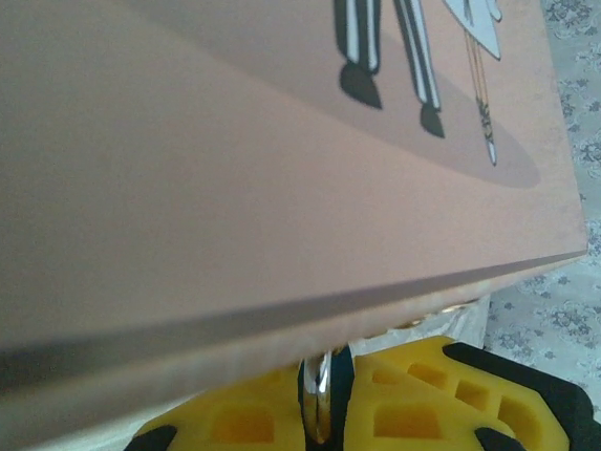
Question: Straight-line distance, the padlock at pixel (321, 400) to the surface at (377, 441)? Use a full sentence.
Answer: In the real scene, the padlock at pixel (321, 400) and the surface at (377, 441) are separated by 0.01 metres, point to point.

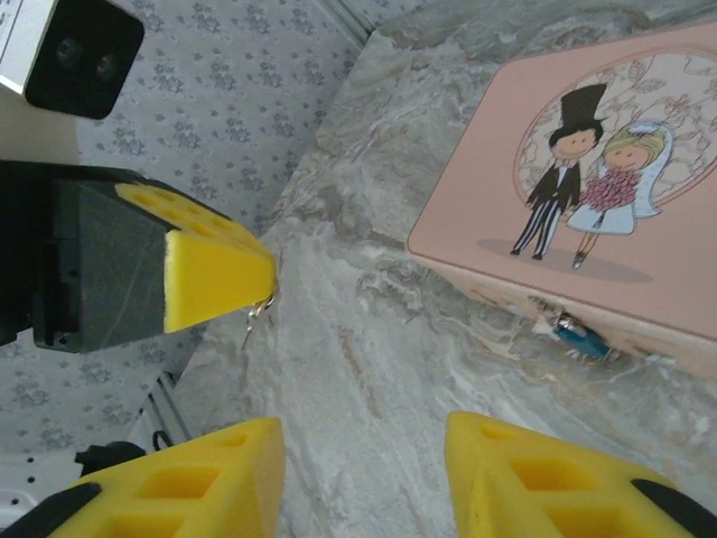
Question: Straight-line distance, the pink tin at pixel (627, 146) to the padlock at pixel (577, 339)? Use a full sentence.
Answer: In the real scene, the pink tin at pixel (627, 146) and the padlock at pixel (577, 339) are separated by 0.11 metres, point to point.

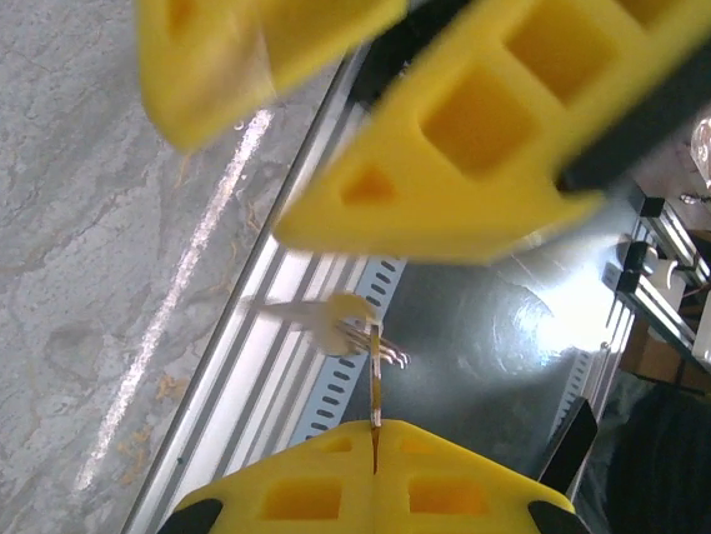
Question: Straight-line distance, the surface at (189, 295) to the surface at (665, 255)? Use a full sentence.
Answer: In the real scene, the surface at (189, 295) and the surface at (665, 255) are separated by 0.71 metres, point to point.

